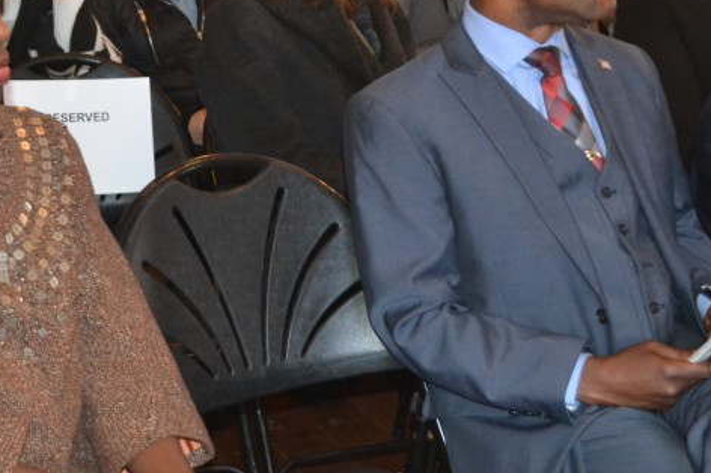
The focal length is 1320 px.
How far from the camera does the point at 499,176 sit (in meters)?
2.35

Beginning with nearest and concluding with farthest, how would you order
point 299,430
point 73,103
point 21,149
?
point 21,149 → point 73,103 → point 299,430

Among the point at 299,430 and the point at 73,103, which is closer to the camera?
the point at 73,103

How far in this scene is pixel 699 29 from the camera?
11.5 feet

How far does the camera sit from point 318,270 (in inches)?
98.5

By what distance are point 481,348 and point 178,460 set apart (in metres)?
0.55

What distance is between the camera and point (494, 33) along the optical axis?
98.8 inches

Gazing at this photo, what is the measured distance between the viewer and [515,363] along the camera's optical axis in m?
2.22

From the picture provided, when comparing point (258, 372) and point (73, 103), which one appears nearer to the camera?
point (258, 372)

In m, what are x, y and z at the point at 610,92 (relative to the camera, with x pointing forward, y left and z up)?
(2.56, -0.49, 0.28)

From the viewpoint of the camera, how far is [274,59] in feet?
11.2

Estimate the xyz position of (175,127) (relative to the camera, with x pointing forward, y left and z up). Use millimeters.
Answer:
(3309, 453, 275)

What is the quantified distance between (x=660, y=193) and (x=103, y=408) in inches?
44.8

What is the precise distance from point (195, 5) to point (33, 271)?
3.01 meters

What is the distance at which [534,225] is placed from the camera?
2337mm

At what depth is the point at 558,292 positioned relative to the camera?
2342mm

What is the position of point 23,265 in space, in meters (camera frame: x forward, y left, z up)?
(1.91, 0.48, -0.04)

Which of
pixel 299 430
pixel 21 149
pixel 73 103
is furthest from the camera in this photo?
pixel 299 430

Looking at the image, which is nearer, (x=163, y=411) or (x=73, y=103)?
(x=163, y=411)

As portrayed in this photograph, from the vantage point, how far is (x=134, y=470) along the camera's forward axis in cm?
201

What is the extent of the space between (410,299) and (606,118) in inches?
21.4

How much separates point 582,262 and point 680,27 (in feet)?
4.61

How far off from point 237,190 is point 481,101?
1.57ft
